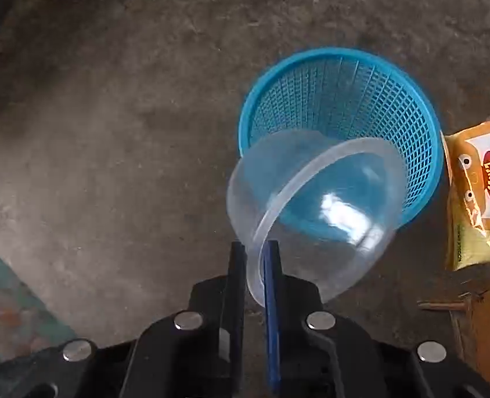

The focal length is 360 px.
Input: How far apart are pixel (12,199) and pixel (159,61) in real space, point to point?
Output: 43.8 cm
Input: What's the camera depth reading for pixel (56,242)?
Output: 62.1 cm
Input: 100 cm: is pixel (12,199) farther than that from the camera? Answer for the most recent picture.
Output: no
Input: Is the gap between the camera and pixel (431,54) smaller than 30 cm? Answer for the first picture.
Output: no
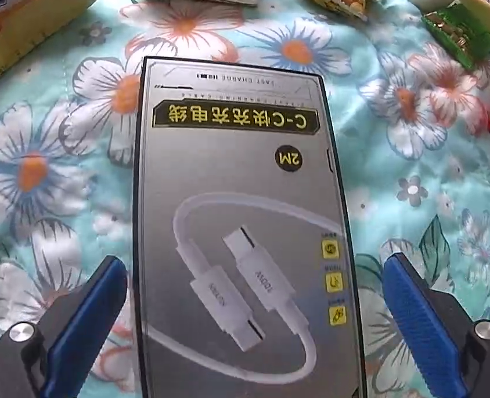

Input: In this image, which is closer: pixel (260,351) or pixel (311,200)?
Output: pixel (260,351)
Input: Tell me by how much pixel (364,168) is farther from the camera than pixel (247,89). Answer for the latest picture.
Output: 2.8 cm
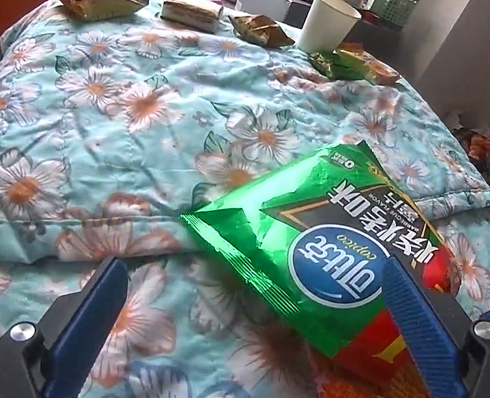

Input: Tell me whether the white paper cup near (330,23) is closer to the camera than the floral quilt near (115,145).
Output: no
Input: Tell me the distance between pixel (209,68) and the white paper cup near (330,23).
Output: 20.0 cm
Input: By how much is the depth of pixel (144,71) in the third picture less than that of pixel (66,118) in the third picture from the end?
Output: 37.4 cm
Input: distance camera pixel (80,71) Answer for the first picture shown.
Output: 71.5 cm
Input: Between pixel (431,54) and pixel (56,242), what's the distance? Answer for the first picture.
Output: 86.8 cm
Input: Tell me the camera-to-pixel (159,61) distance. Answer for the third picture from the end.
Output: 69.9 cm
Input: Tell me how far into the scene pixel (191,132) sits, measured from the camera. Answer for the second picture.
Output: 12.7 cm
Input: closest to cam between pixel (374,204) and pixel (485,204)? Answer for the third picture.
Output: pixel (374,204)
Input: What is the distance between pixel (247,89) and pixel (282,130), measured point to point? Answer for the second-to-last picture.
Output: 2.2 cm
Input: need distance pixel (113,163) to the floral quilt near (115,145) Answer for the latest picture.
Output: 1.7 cm
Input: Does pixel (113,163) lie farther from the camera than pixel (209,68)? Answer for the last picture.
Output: no
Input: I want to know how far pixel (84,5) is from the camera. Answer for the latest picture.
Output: 32.4 cm
